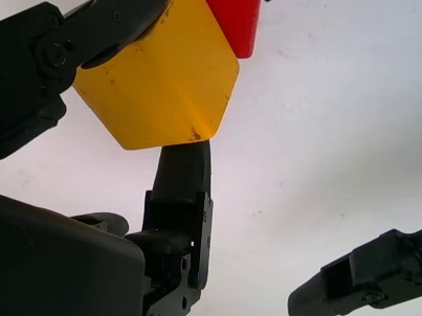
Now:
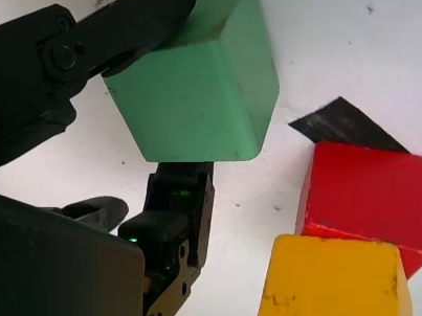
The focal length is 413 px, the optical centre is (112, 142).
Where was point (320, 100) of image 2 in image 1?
out of view
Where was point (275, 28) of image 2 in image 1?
out of view
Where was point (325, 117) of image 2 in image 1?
out of view
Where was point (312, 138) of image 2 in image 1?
out of view
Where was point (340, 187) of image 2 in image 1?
out of view
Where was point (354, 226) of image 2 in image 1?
out of view
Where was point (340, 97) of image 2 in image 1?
out of view
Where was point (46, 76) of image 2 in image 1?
on the gripper
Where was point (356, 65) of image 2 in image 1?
out of view
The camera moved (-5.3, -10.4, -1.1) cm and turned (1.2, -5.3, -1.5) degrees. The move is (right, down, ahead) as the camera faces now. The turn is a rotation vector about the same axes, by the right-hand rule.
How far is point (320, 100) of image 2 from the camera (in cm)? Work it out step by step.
Match in image 1: out of view, so can't triangulate
Estimated depth ≈ 18.2 cm
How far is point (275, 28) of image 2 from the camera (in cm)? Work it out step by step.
Match in image 1: out of view, so can't triangulate
Estimated depth ≈ 16.3 cm
